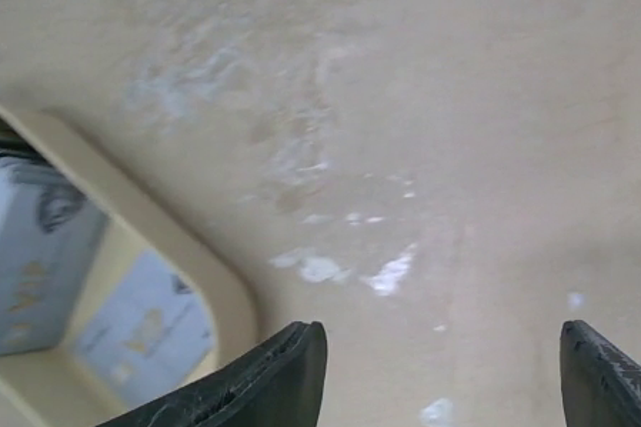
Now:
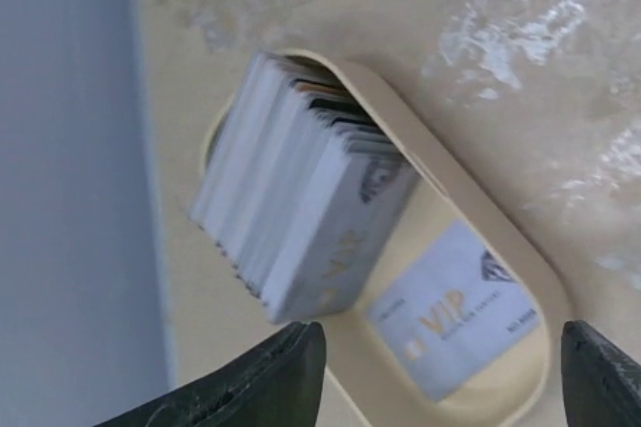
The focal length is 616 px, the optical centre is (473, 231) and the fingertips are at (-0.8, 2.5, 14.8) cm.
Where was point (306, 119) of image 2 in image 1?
out of view
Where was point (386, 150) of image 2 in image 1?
[60, 182]
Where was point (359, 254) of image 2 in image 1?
[51, 287]
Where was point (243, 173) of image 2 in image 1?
out of view
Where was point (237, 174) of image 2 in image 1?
out of view
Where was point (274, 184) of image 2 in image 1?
out of view
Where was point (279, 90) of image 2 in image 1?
out of view
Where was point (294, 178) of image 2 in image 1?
out of view
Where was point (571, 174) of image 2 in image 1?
[243, 191]
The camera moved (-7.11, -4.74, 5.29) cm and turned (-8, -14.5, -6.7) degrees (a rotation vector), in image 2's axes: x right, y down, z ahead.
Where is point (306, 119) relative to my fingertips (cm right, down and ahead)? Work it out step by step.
Match in image 1: out of view, so can't triangulate
Depth ≈ 24.1 cm
Right of the camera = (x - centre x) · depth / focal length = (306 - 473) · 24.1 / 616 = -6.5 cm
Down from the camera = (y - centre y) · depth / focal length = (119 - 231) · 24.1 / 616 = -4.4 cm
From the fingertips = (right, down, depth) - fingertips = (-6.5, -4.4, 24.1) - (-0.8, 2.5, 14.8) = (-5.7, -6.9, 9.3) cm
Is that point where the fingertips would close? no
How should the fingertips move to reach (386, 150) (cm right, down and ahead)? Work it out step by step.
Match in image 1: (60, 182)
Lens distortion: small
Without the rotation = (60, 182) rotated by (8, 14.5, 6.7) degrees = (262, 70)
Disparity in x = 262 - 386 = -124 px
Pixels from centre = 262 - 473 = -211 px
Depth = (focal length · move right - pixels from centre · move ahead) / disparity = (616 · (-7.11) - (-211) · 5.29) / (-124) = (-4379.76 - (-1116.19)) / (-124) = -3263.57 / (-124) = 26.3 cm
Right of the camera = (x - centre x) · depth / focal length = (386 - 473) · 26.3 / 616 = -3.7 cm
Down from the camera = (y - centre y) · depth / focal length = (150 - 231) · 26.3 / 616 = -3.5 cm
From the fingertips = (right, down, depth) - fingertips = (-3.7, -3.5, 26.3) - (-0.8, 2.5, 14.8) = (-2.9, -6.0, 11.5) cm
Is that point where the fingertips would close? no
